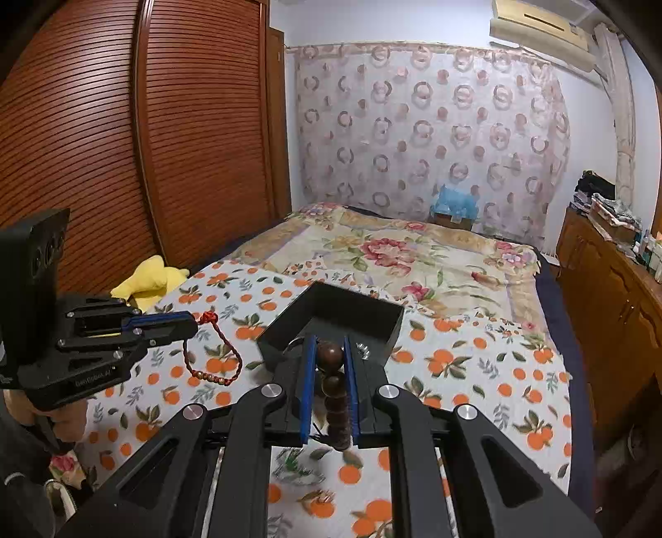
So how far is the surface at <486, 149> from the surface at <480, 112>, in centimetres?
29.5
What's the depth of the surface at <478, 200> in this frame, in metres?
1.694
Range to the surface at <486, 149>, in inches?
57.7
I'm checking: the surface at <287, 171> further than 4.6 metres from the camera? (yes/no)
No.
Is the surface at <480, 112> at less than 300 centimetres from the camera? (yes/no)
Yes.
